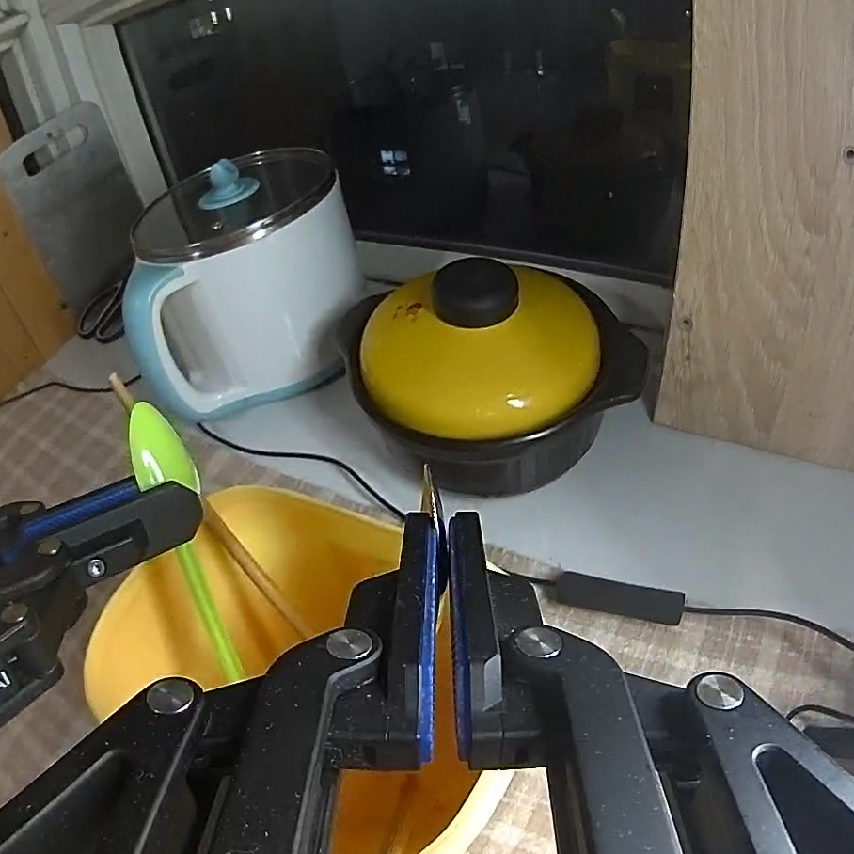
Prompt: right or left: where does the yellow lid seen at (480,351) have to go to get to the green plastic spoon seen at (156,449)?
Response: Left

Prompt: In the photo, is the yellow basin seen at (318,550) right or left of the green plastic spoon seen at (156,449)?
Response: Right

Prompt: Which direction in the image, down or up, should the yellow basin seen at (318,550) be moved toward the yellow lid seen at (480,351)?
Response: Up

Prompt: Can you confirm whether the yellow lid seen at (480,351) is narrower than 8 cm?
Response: No

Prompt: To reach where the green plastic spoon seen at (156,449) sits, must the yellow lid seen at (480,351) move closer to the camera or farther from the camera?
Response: Closer

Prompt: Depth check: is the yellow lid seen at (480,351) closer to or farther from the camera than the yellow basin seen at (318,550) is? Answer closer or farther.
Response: Farther

